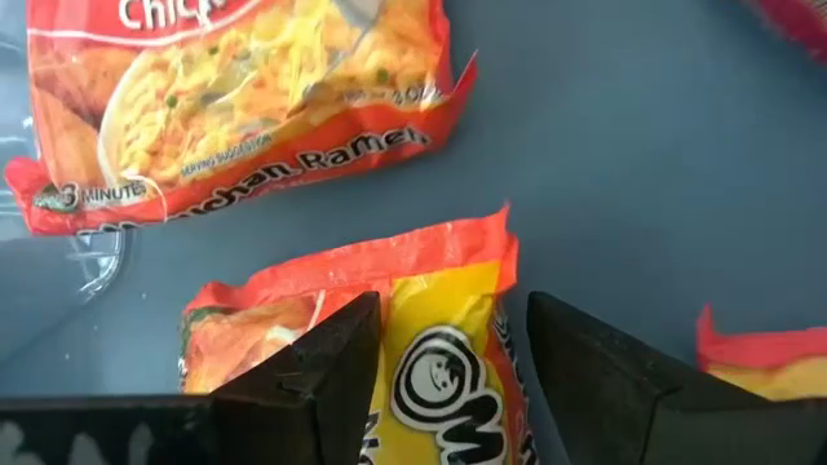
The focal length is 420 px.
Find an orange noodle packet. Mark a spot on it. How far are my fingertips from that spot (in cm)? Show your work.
Where the fingertips would meet: pixel (456, 309), depth ≈ 11.0 cm
Orange noodle packet: pixel (213, 102), depth ≈ 10.6 cm
Forward = object depth − fingertip depth = 10.6 − 11.0 = -0.4 cm
Right of the fingertips ≈ -6.2 cm
Down from the fingertips ≈ -5.3 cm
Straight-line distance = √(forward² + right² + down²) = √((-0.4)² + (-6.2)² + (-5.3)²) = 8.2 cm
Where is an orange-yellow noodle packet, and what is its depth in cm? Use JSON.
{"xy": [446, 417], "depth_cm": 9.1}
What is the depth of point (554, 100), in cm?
11.7
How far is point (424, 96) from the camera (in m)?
0.096
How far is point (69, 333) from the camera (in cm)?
18.9
